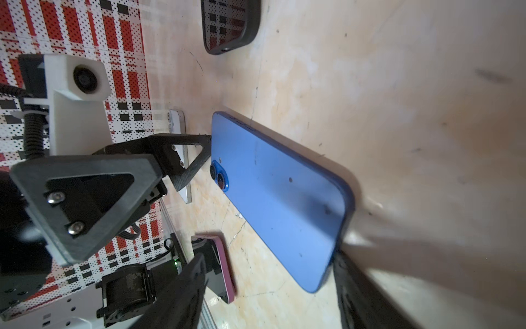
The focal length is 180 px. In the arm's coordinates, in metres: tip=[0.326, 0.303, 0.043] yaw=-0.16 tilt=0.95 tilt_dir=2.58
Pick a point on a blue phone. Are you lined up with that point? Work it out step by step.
Blue phone: at (293, 200)
Going straight down, the gripper lands at: (296, 247)
Offset right in the picture ≈ -0.002 m
Offset up in the picture ≈ 0.027 m
Picture right, in the arm's axes = (cos(yaw), sin(yaw)) = (cos(-0.16), sin(-0.16)) = (0.987, -0.159)
Picture up, in the arm's axes = (-sin(yaw), cos(yaw)) = (0.159, 0.987)
Move = offset right × picture right + offset up × picture up = -0.002 × (0.987, -0.159) + 0.027 × (0.159, 0.987) = (0.002, 0.027) m
New position = tip + move = (0.326, 0.303) + (0.002, 0.027) = (0.328, 0.330) m
Length of the move = √(0.002² + 0.027²) = 0.027 m
Lined up (within 0.02 m)? 0.027 ≥ 0.02, so no
